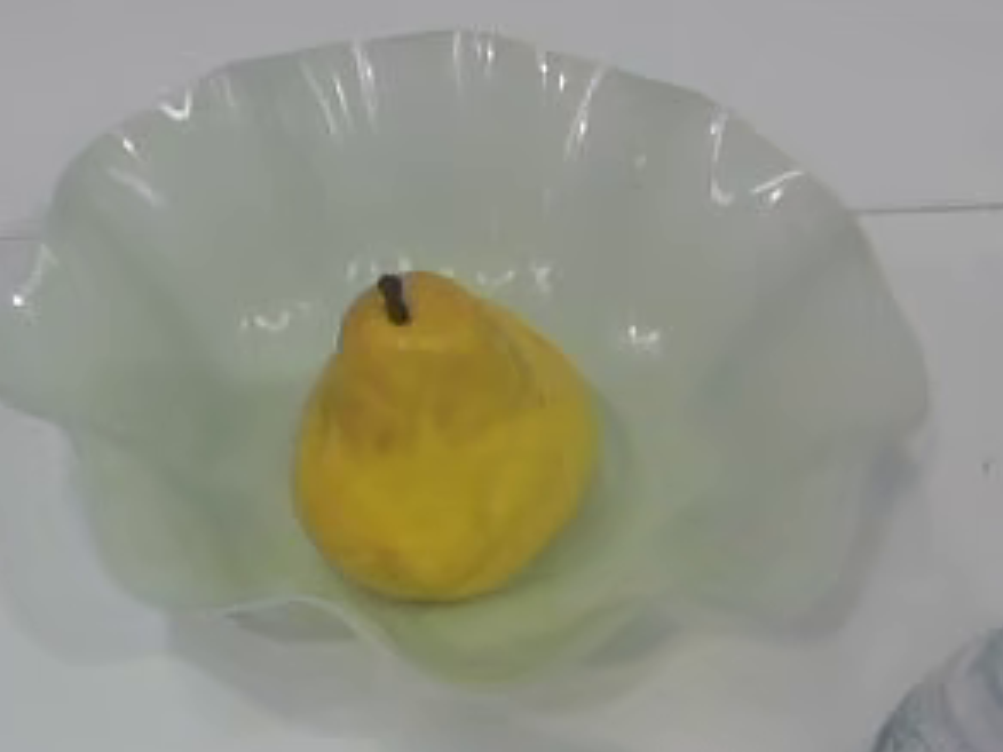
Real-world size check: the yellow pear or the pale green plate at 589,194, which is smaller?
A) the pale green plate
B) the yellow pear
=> B
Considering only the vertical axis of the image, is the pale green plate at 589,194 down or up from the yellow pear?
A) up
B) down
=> A
